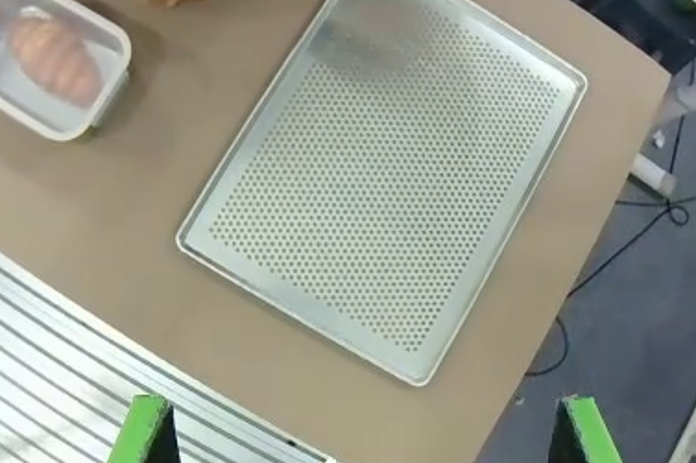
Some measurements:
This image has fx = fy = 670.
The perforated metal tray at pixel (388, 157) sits 719 mm from the camera.
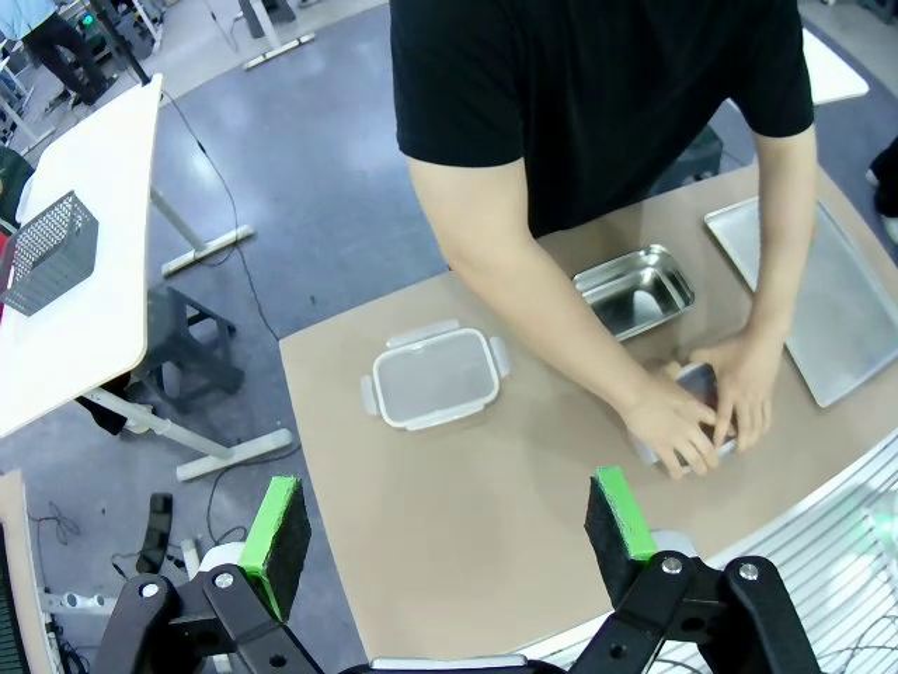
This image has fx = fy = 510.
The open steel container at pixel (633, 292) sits 814 mm from the camera.
